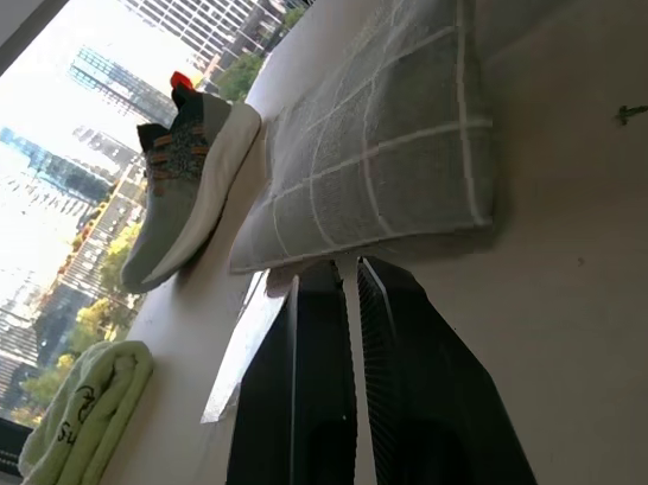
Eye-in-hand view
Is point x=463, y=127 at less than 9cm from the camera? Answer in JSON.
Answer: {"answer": false}
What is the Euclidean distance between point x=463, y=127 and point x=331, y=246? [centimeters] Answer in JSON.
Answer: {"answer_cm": 8.3}
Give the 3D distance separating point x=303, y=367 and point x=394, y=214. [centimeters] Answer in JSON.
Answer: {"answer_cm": 11.3}
